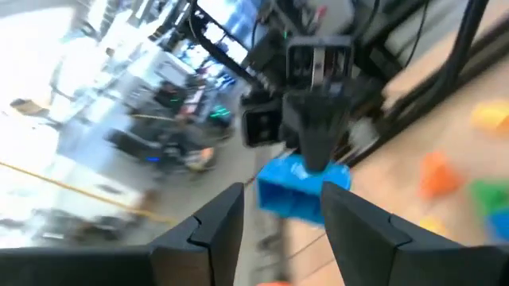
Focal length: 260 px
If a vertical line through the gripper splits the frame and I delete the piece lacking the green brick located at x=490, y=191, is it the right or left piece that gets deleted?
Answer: Left.
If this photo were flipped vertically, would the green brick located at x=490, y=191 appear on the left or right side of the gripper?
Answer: Right.
